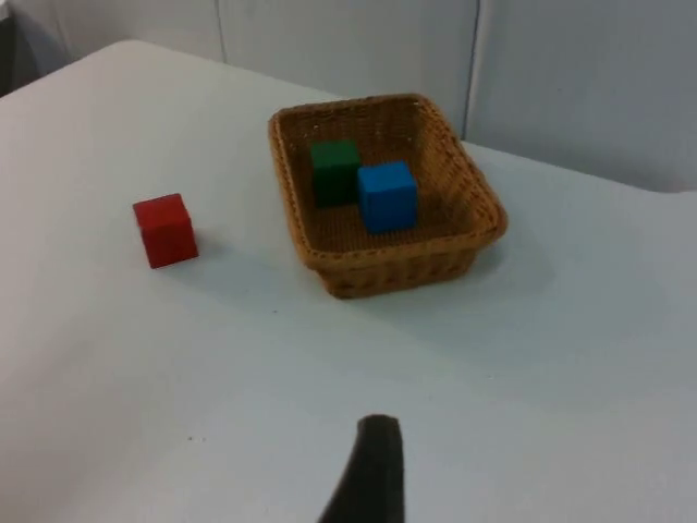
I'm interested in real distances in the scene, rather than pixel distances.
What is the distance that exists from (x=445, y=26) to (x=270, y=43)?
278 mm

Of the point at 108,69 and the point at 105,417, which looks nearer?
the point at 105,417

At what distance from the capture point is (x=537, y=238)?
0.69 meters

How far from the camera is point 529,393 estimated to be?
537 millimetres

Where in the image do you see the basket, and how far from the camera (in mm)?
[403,267], 596 mm

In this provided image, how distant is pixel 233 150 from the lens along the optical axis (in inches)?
32.86

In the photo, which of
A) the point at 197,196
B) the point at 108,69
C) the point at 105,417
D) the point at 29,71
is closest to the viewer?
the point at 105,417

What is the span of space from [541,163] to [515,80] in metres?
0.10

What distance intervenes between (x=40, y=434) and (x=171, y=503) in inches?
5.13

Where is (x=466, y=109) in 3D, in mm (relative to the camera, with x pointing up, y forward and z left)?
(215, 837, -150)

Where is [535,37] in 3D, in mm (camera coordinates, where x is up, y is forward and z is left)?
(268, 740, -208)

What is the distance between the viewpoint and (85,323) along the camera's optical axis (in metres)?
0.61

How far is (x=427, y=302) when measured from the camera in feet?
2.03

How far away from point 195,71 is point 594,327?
0.71 metres

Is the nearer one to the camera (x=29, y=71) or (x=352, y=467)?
(x=352, y=467)

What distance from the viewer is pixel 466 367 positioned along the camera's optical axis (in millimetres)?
559

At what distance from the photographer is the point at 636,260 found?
0.66 m

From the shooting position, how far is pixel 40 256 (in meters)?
0.69
